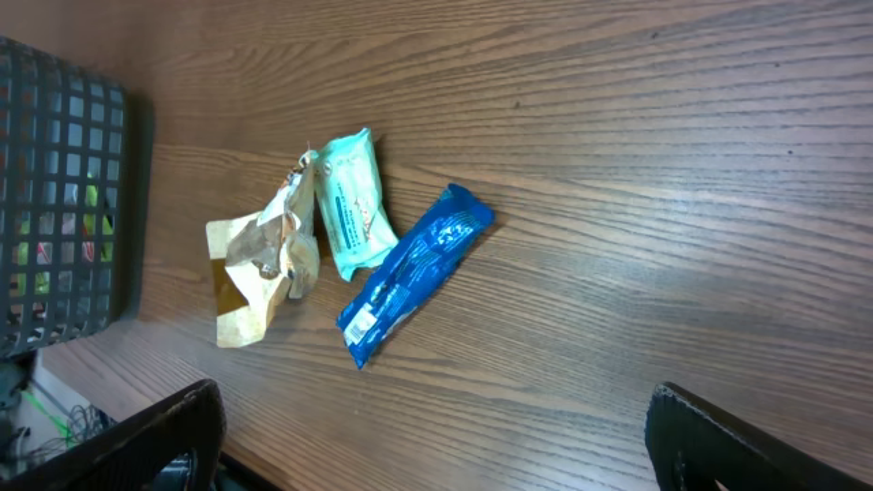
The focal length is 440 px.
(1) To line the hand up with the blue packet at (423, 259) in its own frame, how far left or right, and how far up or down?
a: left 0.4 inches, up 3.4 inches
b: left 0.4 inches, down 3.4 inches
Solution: b: left 0.4 inches, down 3.4 inches
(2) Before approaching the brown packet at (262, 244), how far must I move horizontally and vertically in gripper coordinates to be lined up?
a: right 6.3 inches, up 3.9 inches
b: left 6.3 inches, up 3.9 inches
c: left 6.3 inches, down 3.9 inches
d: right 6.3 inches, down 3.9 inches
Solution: c: left 6.3 inches, down 3.9 inches
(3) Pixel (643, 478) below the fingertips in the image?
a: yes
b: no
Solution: a: yes
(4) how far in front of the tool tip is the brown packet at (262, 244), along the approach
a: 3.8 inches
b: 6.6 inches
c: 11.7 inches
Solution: c: 11.7 inches
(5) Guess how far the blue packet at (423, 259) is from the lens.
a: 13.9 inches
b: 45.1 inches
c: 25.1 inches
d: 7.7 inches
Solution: a: 13.9 inches
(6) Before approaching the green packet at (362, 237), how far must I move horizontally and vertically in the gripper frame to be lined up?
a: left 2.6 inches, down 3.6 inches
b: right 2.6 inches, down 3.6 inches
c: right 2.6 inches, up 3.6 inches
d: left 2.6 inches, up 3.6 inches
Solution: a: left 2.6 inches, down 3.6 inches
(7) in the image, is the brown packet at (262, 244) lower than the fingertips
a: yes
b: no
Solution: b: no
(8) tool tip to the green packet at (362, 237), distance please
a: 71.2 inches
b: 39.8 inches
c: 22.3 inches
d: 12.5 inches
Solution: d: 12.5 inches
